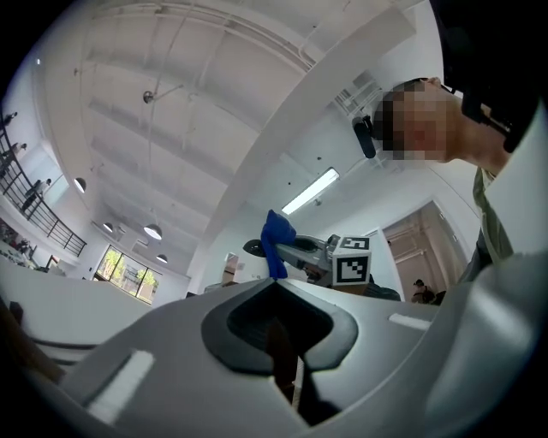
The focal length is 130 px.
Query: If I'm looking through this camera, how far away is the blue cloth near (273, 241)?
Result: Approximately 0.29 metres.
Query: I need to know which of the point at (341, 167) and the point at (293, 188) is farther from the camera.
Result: That's the point at (293, 188).
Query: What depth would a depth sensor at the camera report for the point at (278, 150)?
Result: The depth is 0.85 metres.
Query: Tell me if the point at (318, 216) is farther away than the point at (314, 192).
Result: yes
